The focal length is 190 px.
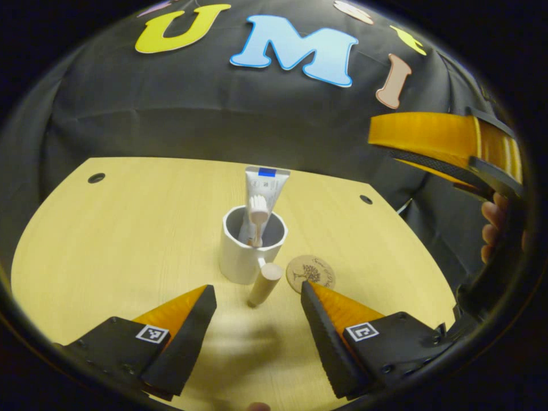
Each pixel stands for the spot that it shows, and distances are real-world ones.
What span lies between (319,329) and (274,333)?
6.19 inches

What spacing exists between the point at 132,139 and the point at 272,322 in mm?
754

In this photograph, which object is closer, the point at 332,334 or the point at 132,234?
the point at 332,334

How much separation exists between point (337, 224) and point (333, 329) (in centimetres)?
40.2

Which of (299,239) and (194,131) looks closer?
(299,239)

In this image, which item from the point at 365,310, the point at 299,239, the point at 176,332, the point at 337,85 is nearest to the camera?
the point at 176,332

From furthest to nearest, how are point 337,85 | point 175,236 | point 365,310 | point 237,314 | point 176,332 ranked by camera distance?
point 337,85
point 175,236
point 237,314
point 365,310
point 176,332

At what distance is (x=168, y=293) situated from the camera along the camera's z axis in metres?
0.20

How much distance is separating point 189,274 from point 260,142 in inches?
20.88

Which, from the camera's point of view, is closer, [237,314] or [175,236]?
[237,314]

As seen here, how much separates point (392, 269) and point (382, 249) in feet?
0.23

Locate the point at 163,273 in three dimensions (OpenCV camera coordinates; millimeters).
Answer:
(-167, 118, 224)

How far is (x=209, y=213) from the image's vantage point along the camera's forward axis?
36.8cm

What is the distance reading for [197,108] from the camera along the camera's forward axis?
18.80 inches

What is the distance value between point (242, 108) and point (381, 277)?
0.66 meters

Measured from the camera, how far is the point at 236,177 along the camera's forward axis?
0.53 metres

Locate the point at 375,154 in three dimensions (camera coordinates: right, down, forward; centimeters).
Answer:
(45.9, -25.9, 70.2)

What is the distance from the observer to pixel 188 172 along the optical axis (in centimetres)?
49.3

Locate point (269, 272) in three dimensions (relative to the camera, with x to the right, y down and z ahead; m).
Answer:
(-0.003, 0.074, 0.166)

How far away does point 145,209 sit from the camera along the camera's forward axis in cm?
31.8

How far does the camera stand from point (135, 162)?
0.47 m

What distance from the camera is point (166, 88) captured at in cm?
39.3

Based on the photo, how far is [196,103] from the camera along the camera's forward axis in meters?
0.46
